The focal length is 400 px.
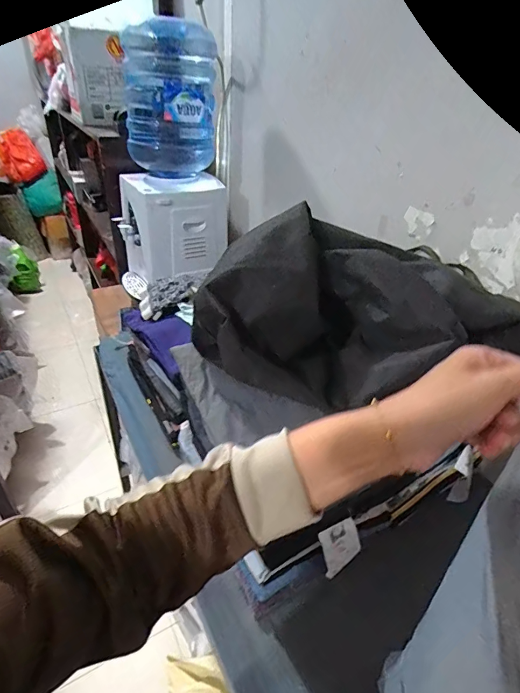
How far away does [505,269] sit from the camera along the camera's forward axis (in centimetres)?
69.6

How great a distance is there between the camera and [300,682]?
0.53m

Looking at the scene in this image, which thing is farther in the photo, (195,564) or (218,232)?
(218,232)

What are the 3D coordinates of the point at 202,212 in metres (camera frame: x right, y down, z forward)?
(-0.185, -0.429, 1.275)

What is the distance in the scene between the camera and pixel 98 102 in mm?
1344

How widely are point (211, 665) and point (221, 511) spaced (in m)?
1.03

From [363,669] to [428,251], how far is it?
2.311 ft

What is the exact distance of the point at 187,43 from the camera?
3.667 feet

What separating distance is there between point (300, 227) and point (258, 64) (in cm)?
87.8

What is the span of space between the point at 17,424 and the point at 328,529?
161.7cm

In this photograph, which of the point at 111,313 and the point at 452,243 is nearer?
the point at 452,243

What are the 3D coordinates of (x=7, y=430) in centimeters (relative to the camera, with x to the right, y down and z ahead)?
(-106.0, 35.4, 168.0)

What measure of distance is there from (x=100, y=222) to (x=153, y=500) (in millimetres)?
2208

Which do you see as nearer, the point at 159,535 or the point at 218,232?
the point at 159,535

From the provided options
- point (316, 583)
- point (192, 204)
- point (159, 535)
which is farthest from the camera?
point (192, 204)

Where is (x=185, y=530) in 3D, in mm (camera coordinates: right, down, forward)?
(-49, 121, 263)

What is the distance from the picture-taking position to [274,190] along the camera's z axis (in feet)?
4.18

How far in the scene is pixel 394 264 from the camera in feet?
1.81

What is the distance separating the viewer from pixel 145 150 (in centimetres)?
126.1

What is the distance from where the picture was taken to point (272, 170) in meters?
1.26

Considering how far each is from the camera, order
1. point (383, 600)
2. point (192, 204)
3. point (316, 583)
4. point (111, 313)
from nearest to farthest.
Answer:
point (383, 600)
point (316, 583)
point (192, 204)
point (111, 313)

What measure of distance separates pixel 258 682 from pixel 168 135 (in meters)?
1.35

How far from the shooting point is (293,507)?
26.4 cm
